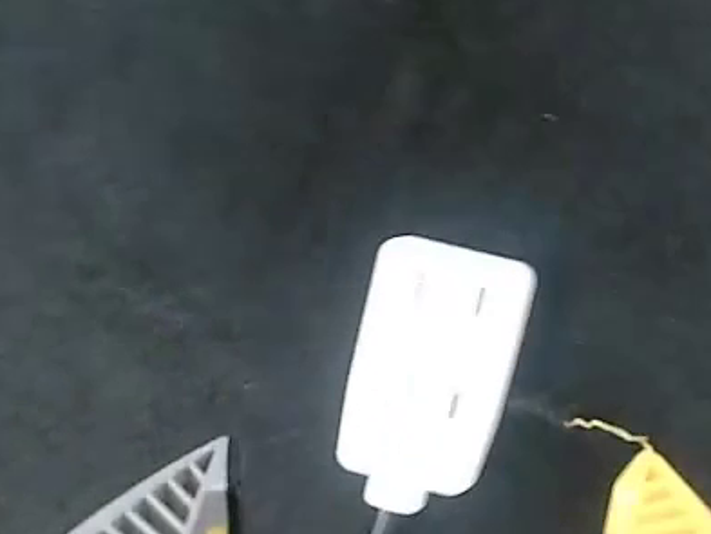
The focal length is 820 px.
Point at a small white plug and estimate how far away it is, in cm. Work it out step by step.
Pixel: (445, 314)
Edges: (397, 513), (461, 249)
Size in pixels = sqrt((461 - 397)**2 + (513 - 249)**2) = 272 px
Real size ~ 5.7 cm
Depth = focal length * real size / size in pixels = 820 * 5.7 / 272 = 17.2 cm
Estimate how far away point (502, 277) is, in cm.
16.3
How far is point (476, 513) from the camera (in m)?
0.19
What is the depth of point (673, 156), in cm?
18.5
